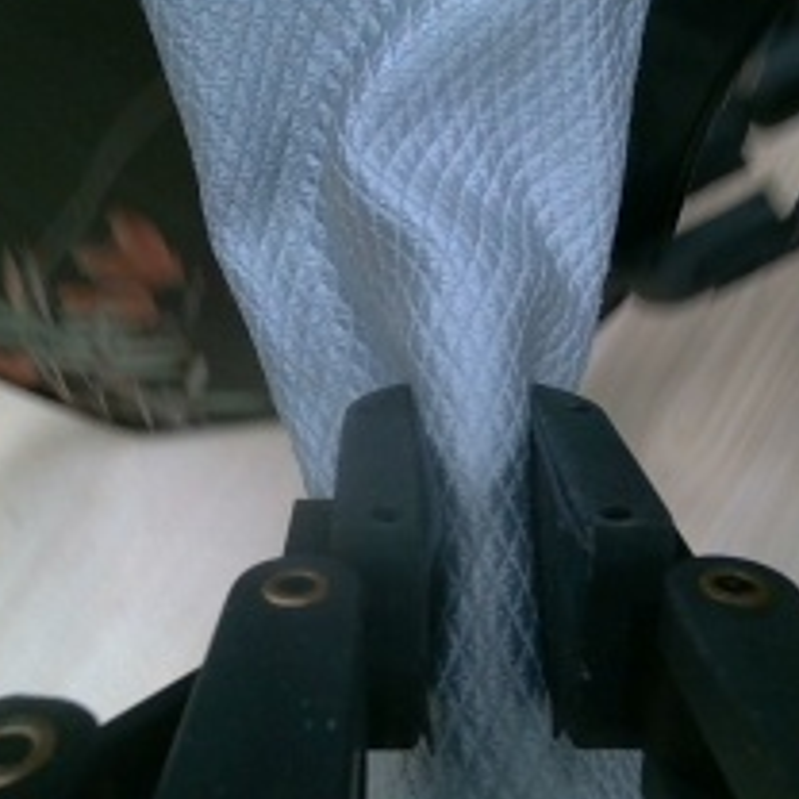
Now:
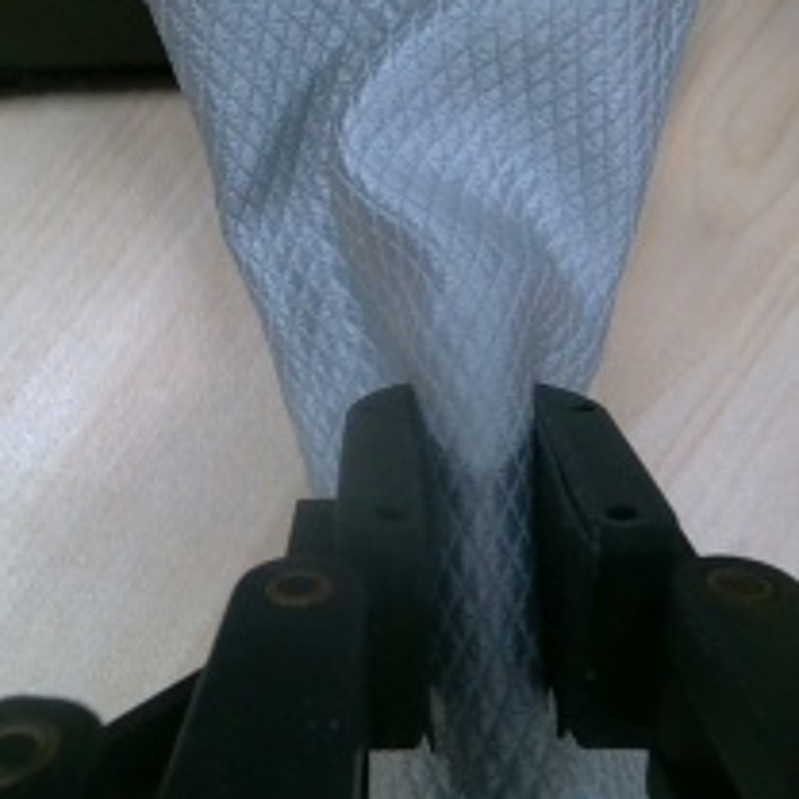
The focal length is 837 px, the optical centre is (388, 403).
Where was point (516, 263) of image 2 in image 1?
moved
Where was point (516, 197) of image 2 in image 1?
moved
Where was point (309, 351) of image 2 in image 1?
moved
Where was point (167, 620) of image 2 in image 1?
hidden
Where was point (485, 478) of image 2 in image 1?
moved
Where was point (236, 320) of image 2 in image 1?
hidden
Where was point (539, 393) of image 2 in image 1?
on the gripper
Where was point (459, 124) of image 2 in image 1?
moved
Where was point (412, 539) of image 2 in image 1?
on the gripper
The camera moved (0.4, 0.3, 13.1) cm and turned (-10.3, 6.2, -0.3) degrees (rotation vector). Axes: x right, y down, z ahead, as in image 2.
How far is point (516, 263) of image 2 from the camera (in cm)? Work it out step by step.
Same point in image 1: it moved, so can't triangulate
Depth ≈ 8.8 cm
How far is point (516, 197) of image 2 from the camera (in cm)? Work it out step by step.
Same point in image 1: it moved, so can't triangulate
Depth ≈ 9.3 cm
